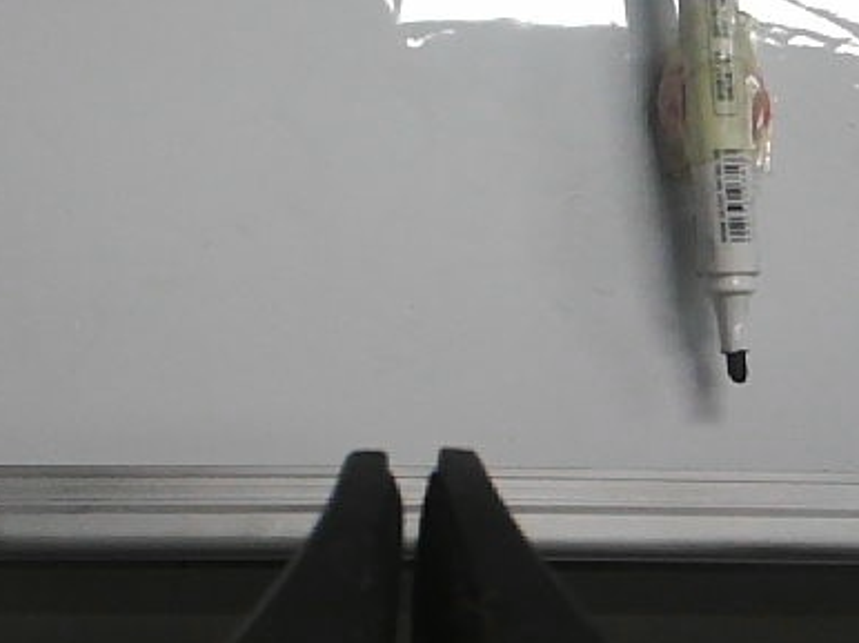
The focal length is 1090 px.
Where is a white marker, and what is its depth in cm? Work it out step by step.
Location: (717, 52)
Endpoints: (685, 120), (750, 117)
Size in the image = √((750 − 685)² + (120 − 117)²) = 65 px
Real size ≈ 1.7 cm
Depth = focal length × real size ÷ size in the image = 1090 × 1.7 ÷ 65 = 28.5 cm
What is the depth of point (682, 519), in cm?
27.3
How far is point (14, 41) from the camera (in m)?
0.294
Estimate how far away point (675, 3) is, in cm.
31.3
